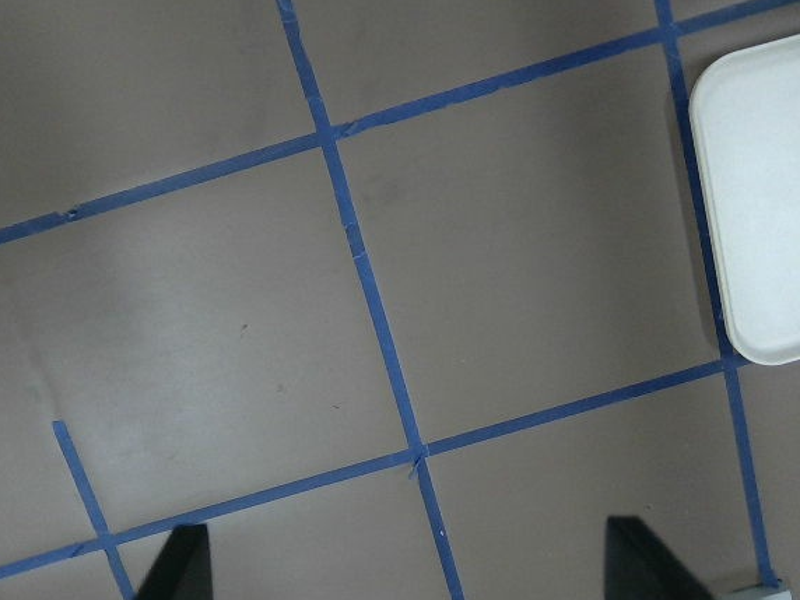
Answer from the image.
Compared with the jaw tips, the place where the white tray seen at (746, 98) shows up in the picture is higher.
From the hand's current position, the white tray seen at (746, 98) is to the right.
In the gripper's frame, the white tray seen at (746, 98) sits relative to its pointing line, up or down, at 16 cm up.
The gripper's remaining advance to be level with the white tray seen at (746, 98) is 30 cm.
